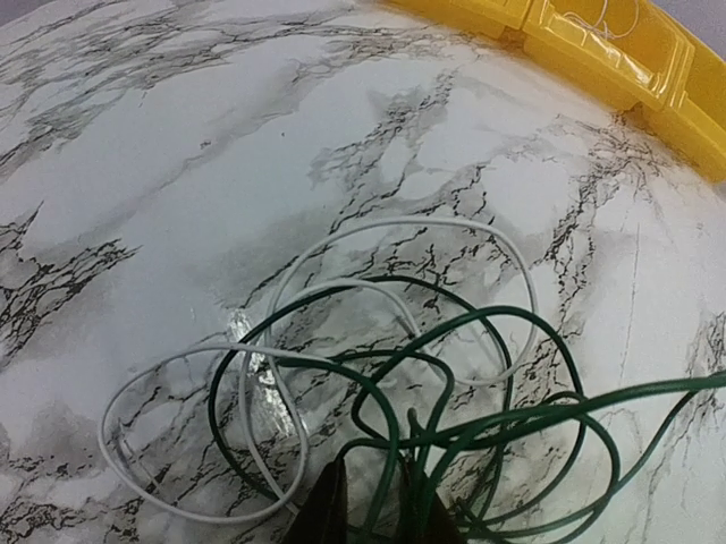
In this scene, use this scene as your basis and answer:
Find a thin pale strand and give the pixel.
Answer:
(605,15)

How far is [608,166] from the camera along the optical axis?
196 millimetres

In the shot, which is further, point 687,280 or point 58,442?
point 687,280

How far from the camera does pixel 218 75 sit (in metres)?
0.167

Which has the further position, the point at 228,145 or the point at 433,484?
the point at 228,145

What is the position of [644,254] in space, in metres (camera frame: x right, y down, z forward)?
(0.145, -0.013, 0.167)

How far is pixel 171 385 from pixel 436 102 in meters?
0.177

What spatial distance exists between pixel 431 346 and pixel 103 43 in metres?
0.261

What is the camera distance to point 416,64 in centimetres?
20.1

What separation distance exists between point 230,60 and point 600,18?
1.205 ft

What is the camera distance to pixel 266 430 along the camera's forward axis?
3.98 inches

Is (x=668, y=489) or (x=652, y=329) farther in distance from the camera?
(x=652, y=329)

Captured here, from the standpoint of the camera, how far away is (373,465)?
0.102 m

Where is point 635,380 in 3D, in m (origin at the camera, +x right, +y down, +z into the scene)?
(0.112, 0.042, 0.131)

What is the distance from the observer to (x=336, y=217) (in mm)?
139

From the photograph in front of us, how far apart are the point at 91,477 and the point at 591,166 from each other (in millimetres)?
268

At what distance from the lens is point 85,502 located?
0.078 m

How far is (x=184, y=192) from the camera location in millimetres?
132
